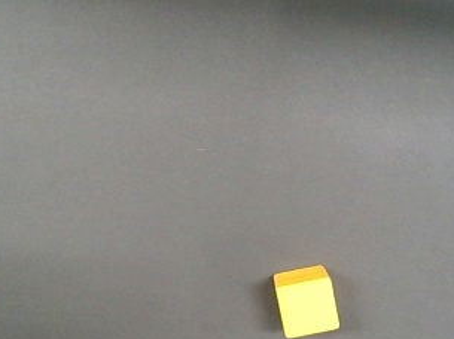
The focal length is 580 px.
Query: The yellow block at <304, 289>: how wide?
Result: approx. 5.1 cm
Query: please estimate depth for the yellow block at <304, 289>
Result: approx. 51.8 cm
